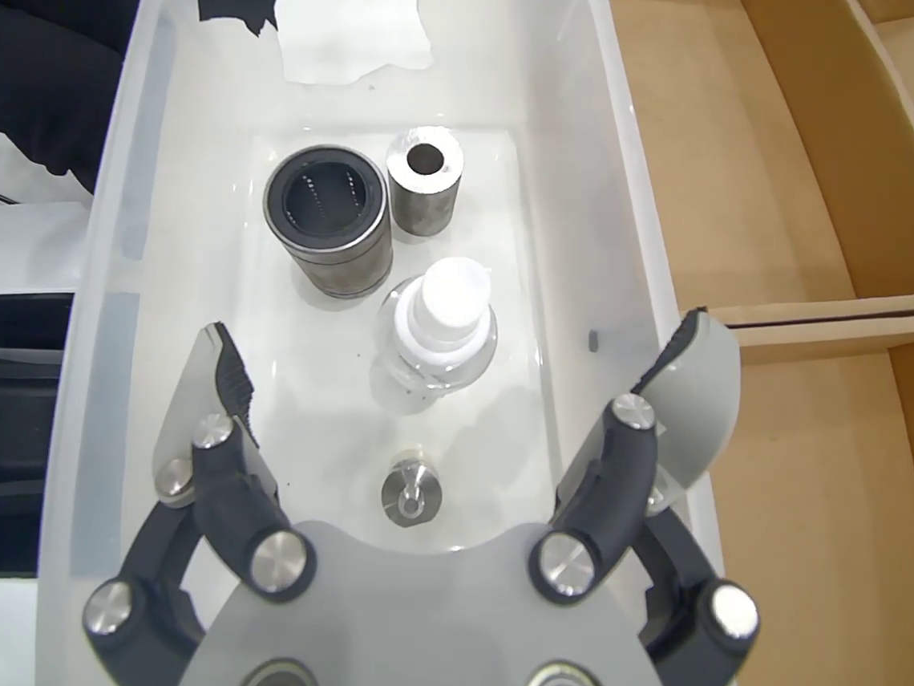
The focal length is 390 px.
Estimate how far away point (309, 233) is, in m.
0.156
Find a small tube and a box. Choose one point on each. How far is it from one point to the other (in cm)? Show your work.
Small tube: pixel (425, 195), depth ~ 18.5 cm
Box: pixel (741, 131), depth ~ 26.5 cm
Offset across the image ~ 23.7 cm
Depth offset = 26.5 - 18.5 = 8.0 cm
Total distance = sqrt(offset across the image**2 + depth offset**2) = sqrt(23.7**2 + 8.0**2) = 25.0 cm
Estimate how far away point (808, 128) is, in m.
0.261
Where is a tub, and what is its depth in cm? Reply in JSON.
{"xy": [636, 163], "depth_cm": 14.1}
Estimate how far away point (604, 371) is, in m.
0.159
